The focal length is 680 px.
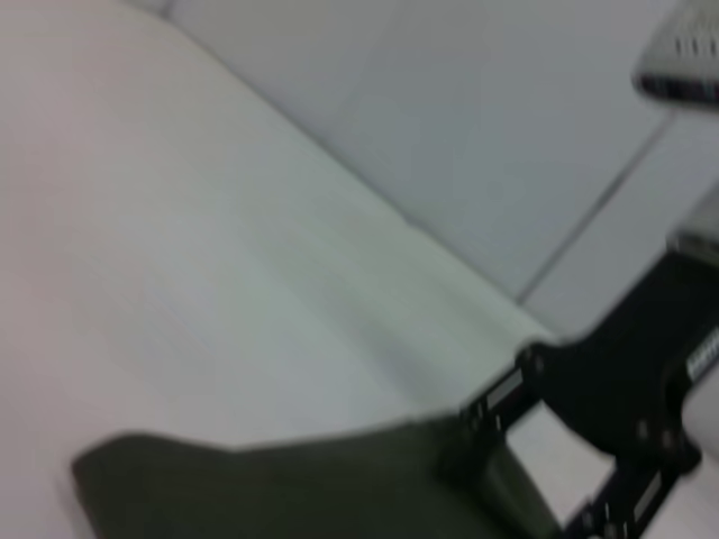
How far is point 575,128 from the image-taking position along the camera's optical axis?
2.542 feet

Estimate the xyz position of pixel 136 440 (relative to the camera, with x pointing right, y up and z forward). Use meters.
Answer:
(-0.088, -0.069, 0.283)

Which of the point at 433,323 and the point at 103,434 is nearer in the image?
the point at 103,434

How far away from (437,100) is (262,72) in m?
0.273

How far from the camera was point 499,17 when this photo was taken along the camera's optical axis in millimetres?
810

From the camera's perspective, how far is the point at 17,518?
0.232 m

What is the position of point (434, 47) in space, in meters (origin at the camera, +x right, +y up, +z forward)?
(0.102, 0.279, 0.851)

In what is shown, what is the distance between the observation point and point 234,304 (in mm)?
438

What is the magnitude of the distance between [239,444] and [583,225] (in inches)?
22.23

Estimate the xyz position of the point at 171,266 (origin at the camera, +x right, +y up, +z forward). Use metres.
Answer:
(-0.114, 0.004, 0.436)

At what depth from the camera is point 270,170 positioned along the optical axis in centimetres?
72.3

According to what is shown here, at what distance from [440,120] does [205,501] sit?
0.663 metres

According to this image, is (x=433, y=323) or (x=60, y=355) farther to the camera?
(x=433, y=323)

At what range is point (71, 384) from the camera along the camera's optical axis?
0.983 feet

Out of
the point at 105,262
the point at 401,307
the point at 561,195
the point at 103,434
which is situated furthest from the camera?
the point at 561,195

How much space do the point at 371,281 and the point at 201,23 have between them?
0.602 m

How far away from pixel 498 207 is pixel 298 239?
1.045 feet

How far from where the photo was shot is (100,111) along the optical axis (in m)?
0.592

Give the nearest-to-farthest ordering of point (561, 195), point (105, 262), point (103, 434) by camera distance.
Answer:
1. point (103, 434)
2. point (105, 262)
3. point (561, 195)

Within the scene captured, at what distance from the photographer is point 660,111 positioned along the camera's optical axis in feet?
2.407

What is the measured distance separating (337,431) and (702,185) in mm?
530

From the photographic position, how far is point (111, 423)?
0.959ft

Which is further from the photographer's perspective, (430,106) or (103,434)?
(430,106)
